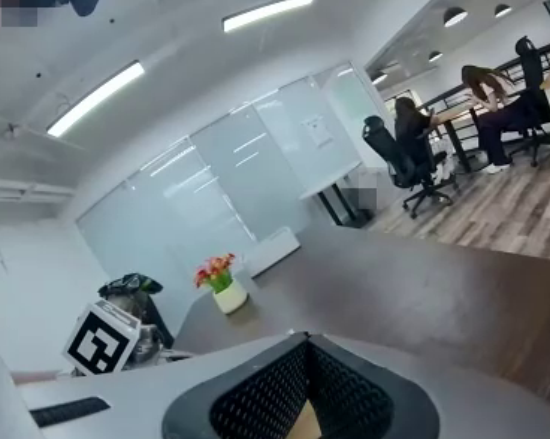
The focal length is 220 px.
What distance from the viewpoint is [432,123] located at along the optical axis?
1.835 metres

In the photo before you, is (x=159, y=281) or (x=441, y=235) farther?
(x=159, y=281)

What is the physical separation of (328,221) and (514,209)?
2478 mm

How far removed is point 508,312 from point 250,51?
4.042m

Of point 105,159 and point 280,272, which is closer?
point 280,272

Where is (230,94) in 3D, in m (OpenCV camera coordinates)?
(-0.683, -1.822, 3.109)

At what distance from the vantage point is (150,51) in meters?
2.460

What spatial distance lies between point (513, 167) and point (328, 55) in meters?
3.233

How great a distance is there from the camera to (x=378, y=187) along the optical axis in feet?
11.482

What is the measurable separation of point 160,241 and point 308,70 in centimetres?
341.3

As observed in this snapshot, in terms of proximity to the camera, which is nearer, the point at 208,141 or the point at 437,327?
the point at 437,327

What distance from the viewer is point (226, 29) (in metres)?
2.013

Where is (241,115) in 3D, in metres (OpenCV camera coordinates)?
(-0.513, -1.501, 3.148)

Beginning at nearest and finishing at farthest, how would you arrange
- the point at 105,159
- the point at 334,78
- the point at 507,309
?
the point at 507,309 < the point at 105,159 < the point at 334,78

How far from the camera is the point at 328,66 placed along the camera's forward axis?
3275 mm

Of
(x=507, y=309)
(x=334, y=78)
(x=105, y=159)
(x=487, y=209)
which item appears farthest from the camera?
(x=334, y=78)

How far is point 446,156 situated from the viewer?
1.812m

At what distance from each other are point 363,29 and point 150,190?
4075 millimetres

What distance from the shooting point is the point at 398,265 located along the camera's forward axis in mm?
428

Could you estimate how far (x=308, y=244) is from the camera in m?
0.924

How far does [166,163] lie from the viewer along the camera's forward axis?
305.5 cm

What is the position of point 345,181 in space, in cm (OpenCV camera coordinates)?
(103.1, -56.6, 317.9)

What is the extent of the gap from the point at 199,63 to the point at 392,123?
326.7cm
